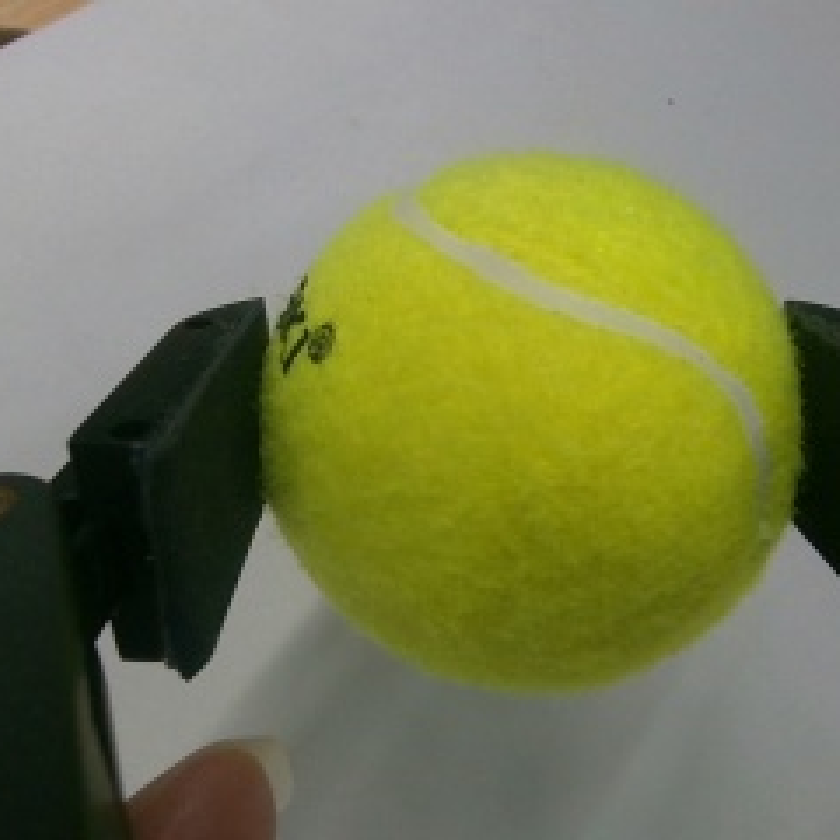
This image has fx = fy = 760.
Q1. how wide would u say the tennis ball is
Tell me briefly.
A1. 66 mm or so.

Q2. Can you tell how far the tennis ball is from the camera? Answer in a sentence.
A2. It's about 80 mm away.

